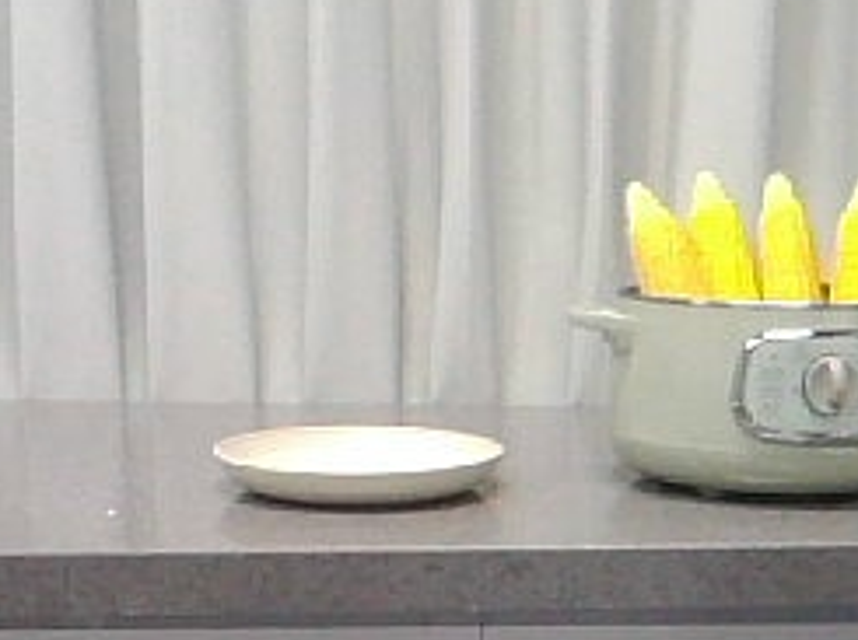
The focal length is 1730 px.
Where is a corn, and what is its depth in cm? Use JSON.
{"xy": [789, 246], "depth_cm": 130.3}
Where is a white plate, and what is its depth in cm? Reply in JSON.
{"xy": [292, 473], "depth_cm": 110.7}
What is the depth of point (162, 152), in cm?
154.5
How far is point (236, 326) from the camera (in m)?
1.596
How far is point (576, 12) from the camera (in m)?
1.561
